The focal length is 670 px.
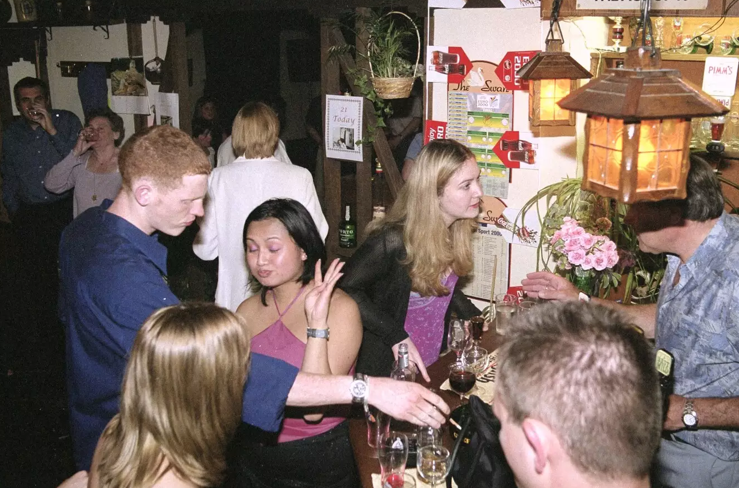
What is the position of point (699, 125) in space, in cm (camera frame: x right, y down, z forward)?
(189, -68, 386)

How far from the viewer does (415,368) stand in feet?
8.43

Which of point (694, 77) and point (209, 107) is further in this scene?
point (209, 107)

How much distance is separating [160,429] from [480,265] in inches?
120

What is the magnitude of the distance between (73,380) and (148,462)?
3.54 feet

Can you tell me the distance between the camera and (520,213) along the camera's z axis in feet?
13.9

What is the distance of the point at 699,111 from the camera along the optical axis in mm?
1818

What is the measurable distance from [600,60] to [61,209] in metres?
4.86

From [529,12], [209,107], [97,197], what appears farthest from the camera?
[209,107]

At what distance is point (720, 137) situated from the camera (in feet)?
12.5

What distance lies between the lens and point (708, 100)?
6.08 feet

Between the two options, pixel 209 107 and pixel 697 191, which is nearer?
pixel 697 191

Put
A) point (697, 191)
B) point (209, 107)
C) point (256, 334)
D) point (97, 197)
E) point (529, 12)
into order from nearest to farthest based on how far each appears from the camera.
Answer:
point (697, 191), point (256, 334), point (529, 12), point (97, 197), point (209, 107)

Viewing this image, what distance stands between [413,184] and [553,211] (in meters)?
0.98

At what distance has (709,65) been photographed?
3.78 metres

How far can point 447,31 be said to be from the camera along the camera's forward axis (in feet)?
14.2

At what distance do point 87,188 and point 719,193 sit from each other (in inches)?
165

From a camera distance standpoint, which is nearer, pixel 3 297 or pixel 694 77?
pixel 694 77

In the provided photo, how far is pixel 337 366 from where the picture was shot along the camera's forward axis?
273 cm

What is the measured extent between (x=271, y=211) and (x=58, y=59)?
5.62 meters

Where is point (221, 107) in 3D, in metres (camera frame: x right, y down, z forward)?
(-1.64, -1.51, 7.37)

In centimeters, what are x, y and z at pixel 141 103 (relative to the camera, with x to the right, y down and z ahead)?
(-224, -138, 653)

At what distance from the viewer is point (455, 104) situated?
440 centimetres
